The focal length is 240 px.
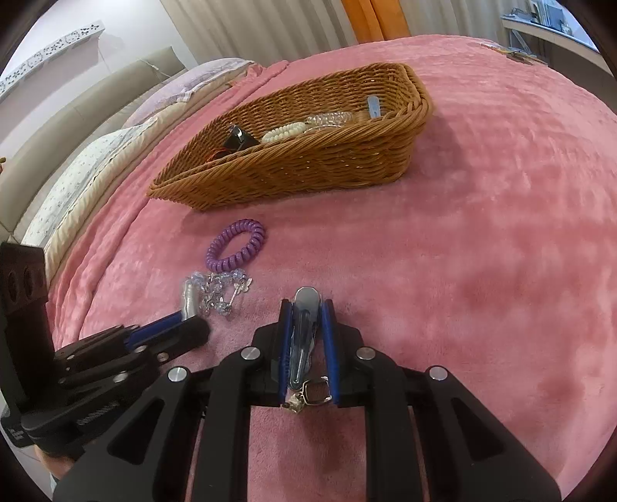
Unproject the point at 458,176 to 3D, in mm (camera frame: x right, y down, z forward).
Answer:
(112, -55, 144)

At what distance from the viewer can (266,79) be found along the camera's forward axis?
0.80m

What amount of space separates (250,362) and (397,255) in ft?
0.32

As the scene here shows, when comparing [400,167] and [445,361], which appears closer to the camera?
[445,361]

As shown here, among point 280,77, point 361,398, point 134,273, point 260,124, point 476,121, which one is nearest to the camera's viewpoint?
point 361,398

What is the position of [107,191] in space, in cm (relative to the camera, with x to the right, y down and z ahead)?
(-54.9, -16.4, 46.6)

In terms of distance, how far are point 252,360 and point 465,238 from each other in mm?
127

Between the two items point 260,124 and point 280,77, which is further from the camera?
point 280,77

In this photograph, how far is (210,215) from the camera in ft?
0.79

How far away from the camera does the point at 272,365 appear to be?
75 millimetres

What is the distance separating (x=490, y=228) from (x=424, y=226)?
44mm

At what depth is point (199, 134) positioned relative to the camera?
0.938ft

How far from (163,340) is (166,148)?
0.69 meters

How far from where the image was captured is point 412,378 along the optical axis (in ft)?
0.23

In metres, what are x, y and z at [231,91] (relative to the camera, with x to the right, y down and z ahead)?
(-0.332, -0.702, 0.838)

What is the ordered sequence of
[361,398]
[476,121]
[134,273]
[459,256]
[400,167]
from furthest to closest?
[134,273] → [476,121] → [400,167] → [459,256] → [361,398]

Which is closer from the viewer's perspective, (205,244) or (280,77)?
(205,244)

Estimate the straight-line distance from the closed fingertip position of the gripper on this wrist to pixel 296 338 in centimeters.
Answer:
1.7

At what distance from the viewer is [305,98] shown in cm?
25.7

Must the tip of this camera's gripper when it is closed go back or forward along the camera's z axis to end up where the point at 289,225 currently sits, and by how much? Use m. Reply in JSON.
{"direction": "forward", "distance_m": 0.051}

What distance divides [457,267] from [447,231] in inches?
0.99

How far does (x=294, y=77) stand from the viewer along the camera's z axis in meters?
0.62

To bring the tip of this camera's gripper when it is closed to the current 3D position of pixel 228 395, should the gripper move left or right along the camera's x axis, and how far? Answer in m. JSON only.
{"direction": "left", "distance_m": 0.024}

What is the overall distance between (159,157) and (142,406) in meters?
0.71

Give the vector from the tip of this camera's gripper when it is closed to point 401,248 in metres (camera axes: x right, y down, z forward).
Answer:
(0.053, -0.038, 0.001)

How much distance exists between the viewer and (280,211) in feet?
0.64

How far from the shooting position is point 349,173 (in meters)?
0.16
